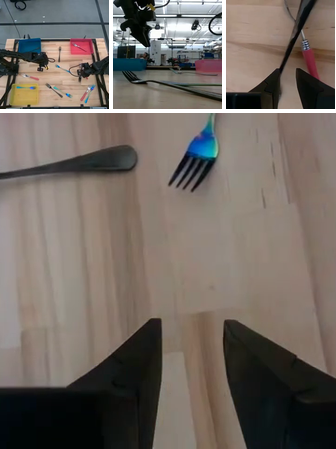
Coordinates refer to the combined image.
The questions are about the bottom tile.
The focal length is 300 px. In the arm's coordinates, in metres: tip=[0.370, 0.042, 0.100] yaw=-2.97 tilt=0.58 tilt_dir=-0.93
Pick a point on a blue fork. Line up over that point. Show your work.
Blue fork: at (197, 155)
Spot straight below the gripper: (231, 334)
Offset right in the picture ≈ -0.019 m
Offset up in the picture ≈ 0.130 m
Picture right, in the arm's axes = (cos(yaw), sin(yaw)) = (cos(-2.97), sin(-2.97)) = (-0.985, -0.171)
Picture up, in the arm's axes = (-sin(yaw), cos(yaw)) = (0.171, -0.985)
Move = offset right × picture right + offset up × picture up = -0.019 × (-0.985, -0.171) + 0.130 × (0.171, -0.985) = (0.041, -0.125) m
New position = tip + move = (0.370, 0.042) + (0.041, -0.125) = (0.411, -0.083) m
Length of the move = √(0.041² + (-0.125)²) = 0.132 m
Lined up before moving (within 0.02 m)? 0.132 ≥ 0.02, so no
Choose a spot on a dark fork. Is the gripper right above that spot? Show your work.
Dark fork: at (32, 170)
Spot straight below the gripper: (231, 334)
Offset right in the picture ≈ -0.163 m
Offset up in the picture ≈ 0.141 m
Picture right, in the arm's axes = (cos(yaw), sin(yaw)) = (cos(-2.97), sin(-2.97)) = (-0.985, -0.171)
Picture up, in the arm's axes = (-sin(yaw), cos(yaw)) = (0.171, -0.985)
Move = offset right × picture right + offset up × picture up = -0.163 × (-0.985, -0.171) + 0.141 × (0.171, -0.985) = (0.185, -0.111) m
New position = tip + move = (0.370, 0.042) + (0.185, -0.111) = (0.555, -0.069) m
Length of the move = √(0.185² + (-0.111)²) = 0.216 m
Lined up (within 0.02 m)? 0.216 ≥ 0.02, so no
